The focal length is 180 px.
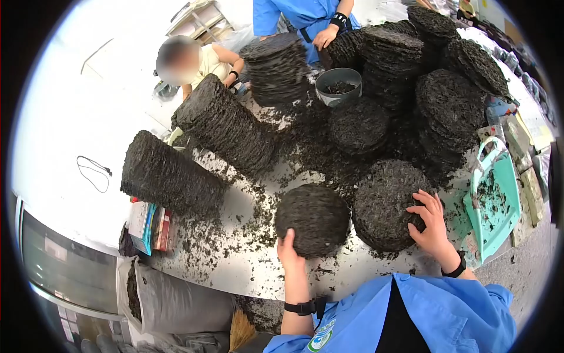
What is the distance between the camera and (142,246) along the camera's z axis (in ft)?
2.549

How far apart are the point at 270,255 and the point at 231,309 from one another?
1057 mm

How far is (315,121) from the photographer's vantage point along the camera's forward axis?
68.8cm

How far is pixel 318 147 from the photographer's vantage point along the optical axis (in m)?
0.645

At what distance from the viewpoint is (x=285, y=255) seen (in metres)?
0.431

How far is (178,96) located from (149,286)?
67.44 inches

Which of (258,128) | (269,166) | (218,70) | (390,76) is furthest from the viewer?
(218,70)

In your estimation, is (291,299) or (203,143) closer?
(291,299)

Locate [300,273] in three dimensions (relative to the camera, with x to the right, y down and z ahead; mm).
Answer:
(30, 226, 410)

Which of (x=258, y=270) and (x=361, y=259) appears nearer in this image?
(x=361, y=259)

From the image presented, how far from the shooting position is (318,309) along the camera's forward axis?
0.384 metres

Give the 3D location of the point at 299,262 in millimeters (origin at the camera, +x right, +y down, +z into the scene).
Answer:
(29, 203, 430)

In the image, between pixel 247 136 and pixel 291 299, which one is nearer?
pixel 291 299

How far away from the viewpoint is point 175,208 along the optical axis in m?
0.825

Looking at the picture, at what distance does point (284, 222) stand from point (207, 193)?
421 mm

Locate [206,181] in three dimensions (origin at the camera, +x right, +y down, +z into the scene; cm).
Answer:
(-35.7, -0.4, 73.3)

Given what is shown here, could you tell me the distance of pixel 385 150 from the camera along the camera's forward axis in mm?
509

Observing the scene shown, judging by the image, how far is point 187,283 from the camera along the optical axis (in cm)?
98.9

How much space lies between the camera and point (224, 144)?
55.9cm

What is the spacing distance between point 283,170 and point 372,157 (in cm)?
32.7

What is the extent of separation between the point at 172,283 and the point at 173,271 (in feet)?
0.898

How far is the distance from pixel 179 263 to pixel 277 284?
58.3cm

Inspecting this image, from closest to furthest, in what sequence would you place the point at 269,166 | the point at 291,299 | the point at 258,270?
the point at 291,299 < the point at 258,270 < the point at 269,166
